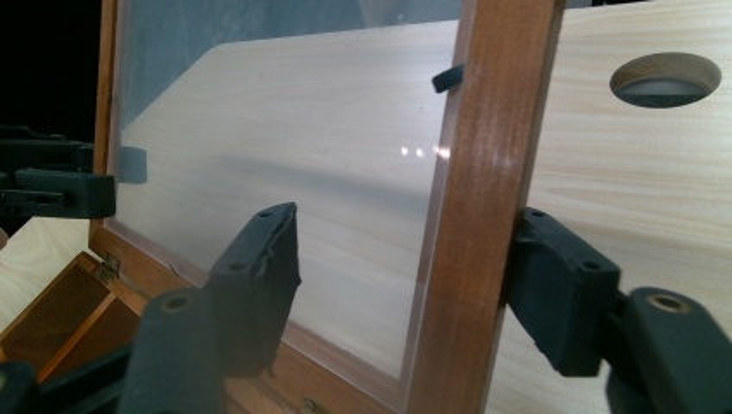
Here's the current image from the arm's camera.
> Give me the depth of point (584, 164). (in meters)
Close to 0.199 metres.
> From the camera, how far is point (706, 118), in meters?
I'd say 0.189 metres.
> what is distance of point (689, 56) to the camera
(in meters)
The camera is 0.216 metres from point (689, 56).
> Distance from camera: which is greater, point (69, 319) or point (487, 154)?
I'd go with point (69, 319).
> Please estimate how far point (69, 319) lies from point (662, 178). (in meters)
Roughly 0.342 metres.
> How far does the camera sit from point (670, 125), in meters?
Around 0.194 metres.
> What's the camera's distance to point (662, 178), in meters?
About 0.179 metres.
